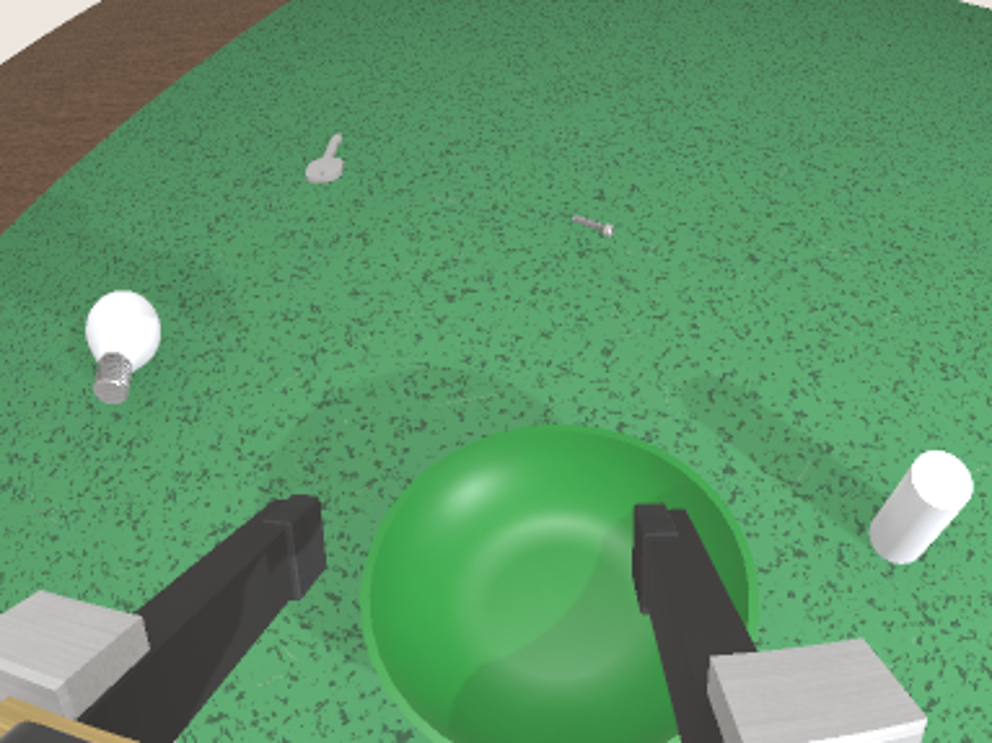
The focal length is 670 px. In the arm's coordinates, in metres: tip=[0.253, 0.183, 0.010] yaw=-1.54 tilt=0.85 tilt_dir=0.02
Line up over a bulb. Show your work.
Bulb: pixel (120, 340)
Where the gripper would land if lowered vertically: (504, 653)
Error right in the image ≈ -0.179 m
Error up in the image ≈ 0.112 m
Image right, in the arm's axes = (cos(yaw), sin(yaw)) = (cos(-1.54), sin(-1.54)) = (0.031, -1.000)
Image up, in the arm's axes = (-sin(yaw), cos(yaw)) = (1.000, 0.031)
Move = error right × image right + error up × image up = -0.179 × (0.031, -1.000) + 0.112 × (1.000, 0.031) = (0.106, 0.182) m
Target = tip + move = (0.253, 0.183) + (0.106, 0.182) = (0.359, 0.365) m
Distance to move = √(0.106² + 0.182²) = 0.211 m
Lined up before the move (within 0.02 m)? 0.211 ≥ 0.02, so no
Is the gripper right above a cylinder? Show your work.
Cylinder: pixel (920, 506)
Where the gripper would land if lowered vertically: (504, 653)
Error right in the image ≈ 0.136 m
Error up in the image ≈ 0.029 m
Image right, in the arm's axes = (cos(yaw), sin(yaw)) = (cos(-1.54), sin(-1.54)) = (0.031, -1.000)
Image up, in the arm's axes = (-sin(yaw), cos(yaw)) = (1.000, 0.031)
Move = error right × image right + error up × image up = 0.136 × (0.031, -1.000) + 0.029 × (1.000, 0.031) = (0.033, -0.135) m
Target = tip + move = (0.253, 0.183) + (0.033, -0.135) = (0.286, 0.048) m
Distance to move = √(0.033² + (-0.135)²) = 0.139 m
Lined up (within 0.02 m)? 0.139 ≥ 0.02, so no
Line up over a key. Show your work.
Key: pixel (327, 164)
Where the gripper would land if lowered vertically: (504, 653)
Error right in the image ≈ -0.129 m
Error up in the image ≈ 0.288 m
Image right, in the arm's axes = (cos(yaw), sin(yaw)) = (cos(-1.54), sin(-1.54)) = (0.031, -1.000)
Image up, in the arm's axes = (-sin(yaw), cos(yaw)) = (1.000, 0.031)
Move = error right × image right + error up × image up = -0.129 × (0.031, -1.000) + 0.288 × (1.000, 0.031) = (0.284, 0.138) m
Target = tip + move = (0.253, 0.183) + (0.284, 0.138) = (0.537, 0.321) m
Distance to move = √(0.284² + 0.138²) = 0.316 m
Lined up before the move (within 0.02 m)? 0.316 ≥ 0.02, so no
